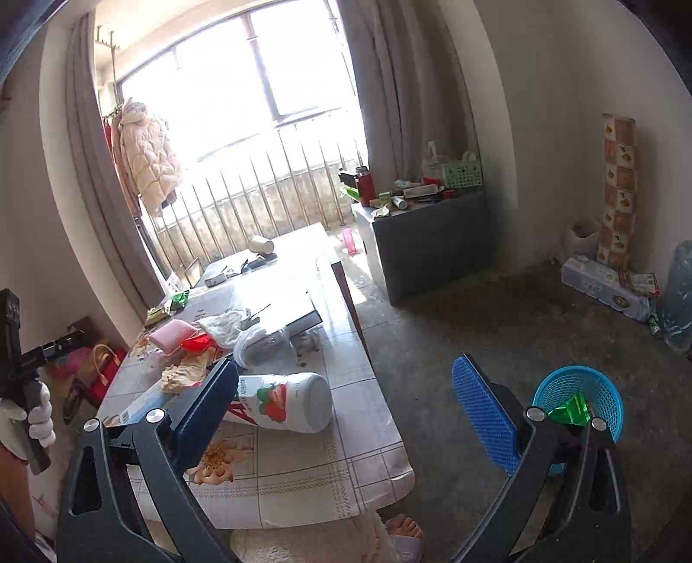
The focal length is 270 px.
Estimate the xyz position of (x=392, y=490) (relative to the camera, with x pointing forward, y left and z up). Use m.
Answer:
(0.183, -0.044, -0.180)

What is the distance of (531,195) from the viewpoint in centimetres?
92.5

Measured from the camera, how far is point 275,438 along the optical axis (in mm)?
256

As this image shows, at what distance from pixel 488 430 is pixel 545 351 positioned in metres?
0.926

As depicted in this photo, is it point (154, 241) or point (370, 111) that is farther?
point (154, 241)

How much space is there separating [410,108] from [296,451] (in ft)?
4.429

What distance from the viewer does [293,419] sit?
8.87 inches

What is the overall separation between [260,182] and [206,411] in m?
2.329

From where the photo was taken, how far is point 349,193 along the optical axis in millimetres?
1578

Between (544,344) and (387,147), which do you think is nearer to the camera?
(544,344)

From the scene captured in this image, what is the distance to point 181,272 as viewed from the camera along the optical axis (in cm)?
217.3

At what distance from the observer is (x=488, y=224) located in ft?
3.605

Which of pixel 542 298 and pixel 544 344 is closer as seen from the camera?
pixel 544 344

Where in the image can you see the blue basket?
[578,398]

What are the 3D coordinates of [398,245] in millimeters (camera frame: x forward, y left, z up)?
(1053, -221, 167)

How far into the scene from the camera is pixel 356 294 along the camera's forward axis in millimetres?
1354

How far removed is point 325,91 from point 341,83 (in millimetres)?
168

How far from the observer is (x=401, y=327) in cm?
105.8
